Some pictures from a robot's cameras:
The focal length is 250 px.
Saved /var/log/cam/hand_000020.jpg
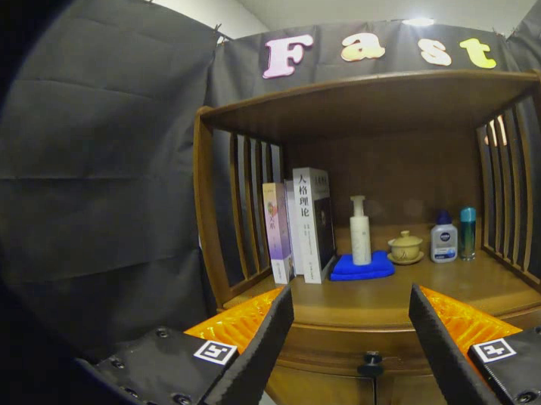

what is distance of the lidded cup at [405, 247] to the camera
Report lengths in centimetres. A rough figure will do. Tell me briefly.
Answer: Somewhere near 47 centimetres.
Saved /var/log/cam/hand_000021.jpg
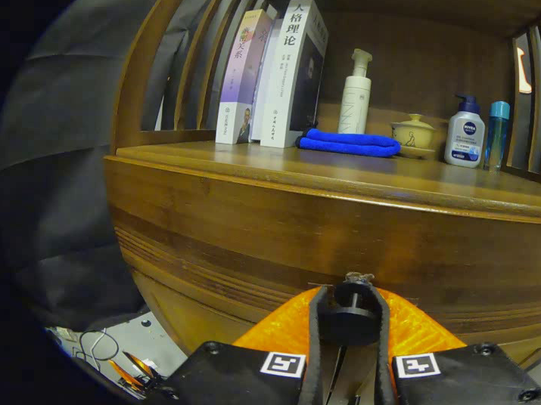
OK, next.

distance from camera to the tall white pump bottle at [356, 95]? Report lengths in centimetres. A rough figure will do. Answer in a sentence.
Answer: The depth is 33 centimetres.
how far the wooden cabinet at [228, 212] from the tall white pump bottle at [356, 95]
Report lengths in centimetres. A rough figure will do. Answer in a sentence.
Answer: The distance is about 30 centimetres.
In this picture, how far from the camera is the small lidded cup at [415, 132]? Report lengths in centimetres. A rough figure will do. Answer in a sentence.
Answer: It's about 31 centimetres away.
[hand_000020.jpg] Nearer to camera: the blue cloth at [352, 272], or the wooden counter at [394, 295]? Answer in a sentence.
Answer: The wooden counter is nearer.
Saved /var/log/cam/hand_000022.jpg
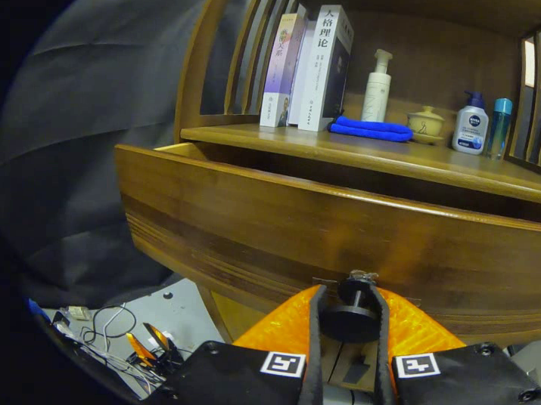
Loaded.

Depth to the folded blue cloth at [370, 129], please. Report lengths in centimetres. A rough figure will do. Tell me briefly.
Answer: Depth: 35 centimetres.
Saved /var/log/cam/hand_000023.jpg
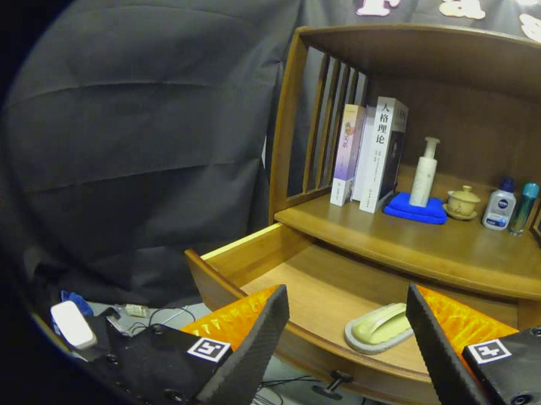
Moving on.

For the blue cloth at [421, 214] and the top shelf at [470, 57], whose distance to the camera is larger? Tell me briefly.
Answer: Probably the blue cloth.
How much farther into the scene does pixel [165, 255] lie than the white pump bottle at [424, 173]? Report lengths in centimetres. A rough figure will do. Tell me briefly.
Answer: 44 centimetres, approximately.
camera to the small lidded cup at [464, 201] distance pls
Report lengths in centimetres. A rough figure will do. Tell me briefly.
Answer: 40 centimetres from the camera.
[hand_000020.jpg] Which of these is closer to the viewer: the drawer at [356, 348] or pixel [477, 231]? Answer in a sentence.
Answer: The drawer at [356, 348] sits closer.
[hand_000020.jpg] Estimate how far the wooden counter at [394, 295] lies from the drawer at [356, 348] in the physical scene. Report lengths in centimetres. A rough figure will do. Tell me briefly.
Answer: Somewhere around 13 centimetres.
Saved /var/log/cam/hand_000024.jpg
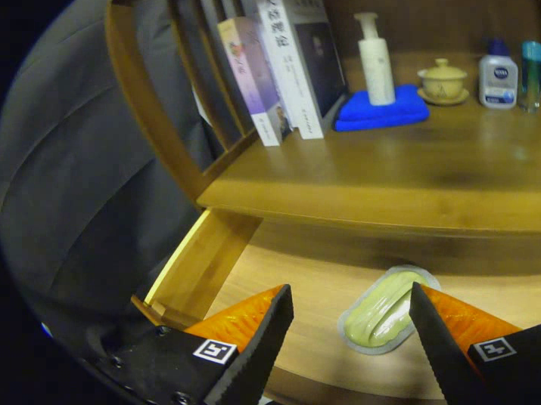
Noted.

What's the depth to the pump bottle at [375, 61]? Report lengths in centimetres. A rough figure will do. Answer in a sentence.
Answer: That's 28 centimetres.
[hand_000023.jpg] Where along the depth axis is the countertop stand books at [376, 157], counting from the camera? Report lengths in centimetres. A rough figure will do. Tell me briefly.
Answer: 43 centimetres or so.
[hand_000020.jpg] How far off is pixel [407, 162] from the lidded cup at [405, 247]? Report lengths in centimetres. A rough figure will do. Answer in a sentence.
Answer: I'd say 25 centimetres.
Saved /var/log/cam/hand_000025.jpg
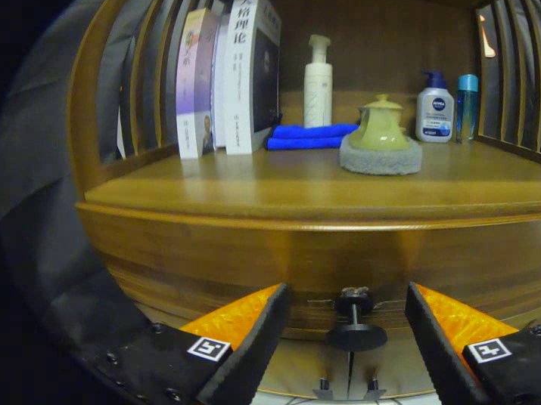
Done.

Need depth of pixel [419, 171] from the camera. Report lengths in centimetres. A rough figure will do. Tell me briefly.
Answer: Roughly 17 centimetres from the viewpoint.
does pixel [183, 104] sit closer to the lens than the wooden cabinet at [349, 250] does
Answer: no
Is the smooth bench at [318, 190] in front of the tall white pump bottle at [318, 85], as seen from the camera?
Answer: yes
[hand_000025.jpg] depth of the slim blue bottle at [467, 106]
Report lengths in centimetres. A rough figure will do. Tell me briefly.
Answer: About 27 centimetres.
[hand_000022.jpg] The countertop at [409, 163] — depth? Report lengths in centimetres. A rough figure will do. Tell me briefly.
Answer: 18 centimetres from the camera.
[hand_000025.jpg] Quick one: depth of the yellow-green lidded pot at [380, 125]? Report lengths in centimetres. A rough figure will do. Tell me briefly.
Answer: Estimated at 18 centimetres.
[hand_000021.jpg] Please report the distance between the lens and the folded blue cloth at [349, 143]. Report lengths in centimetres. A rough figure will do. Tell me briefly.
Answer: Maybe 30 centimetres.
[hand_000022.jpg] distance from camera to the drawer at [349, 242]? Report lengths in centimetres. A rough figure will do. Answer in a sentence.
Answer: I'd say 14 centimetres.
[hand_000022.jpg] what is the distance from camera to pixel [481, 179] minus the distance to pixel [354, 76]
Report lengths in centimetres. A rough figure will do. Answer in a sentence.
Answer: My estimate is -31 centimetres.
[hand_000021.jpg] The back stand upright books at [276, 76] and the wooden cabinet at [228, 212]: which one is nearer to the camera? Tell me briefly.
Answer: The wooden cabinet.
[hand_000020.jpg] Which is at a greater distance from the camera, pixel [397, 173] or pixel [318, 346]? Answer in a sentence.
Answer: My answer is pixel [397, 173].
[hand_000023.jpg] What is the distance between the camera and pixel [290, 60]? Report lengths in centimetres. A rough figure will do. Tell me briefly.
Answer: About 33 centimetres from the camera.
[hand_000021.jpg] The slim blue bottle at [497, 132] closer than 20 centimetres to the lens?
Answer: no
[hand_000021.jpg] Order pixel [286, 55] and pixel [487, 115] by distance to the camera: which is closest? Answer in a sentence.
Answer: That's pixel [286, 55].
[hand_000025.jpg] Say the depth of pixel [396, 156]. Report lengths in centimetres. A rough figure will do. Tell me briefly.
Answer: Close to 16 centimetres.
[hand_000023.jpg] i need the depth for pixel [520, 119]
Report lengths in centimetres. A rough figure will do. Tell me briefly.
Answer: Looks like 32 centimetres.
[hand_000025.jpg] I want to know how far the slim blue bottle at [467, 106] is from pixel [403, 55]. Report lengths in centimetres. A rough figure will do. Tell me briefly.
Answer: 17 centimetres or so.
